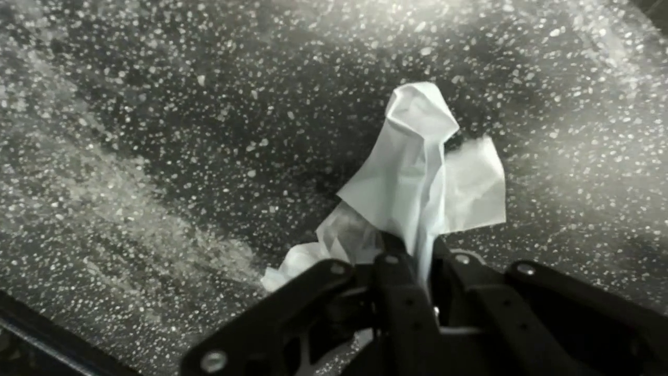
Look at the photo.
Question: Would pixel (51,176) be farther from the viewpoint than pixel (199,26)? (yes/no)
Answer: yes

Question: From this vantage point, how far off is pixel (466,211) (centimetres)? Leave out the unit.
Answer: 18.1

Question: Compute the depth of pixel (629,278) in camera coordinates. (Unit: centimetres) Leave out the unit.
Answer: 19.2

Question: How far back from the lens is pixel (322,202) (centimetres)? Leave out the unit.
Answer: 19.2

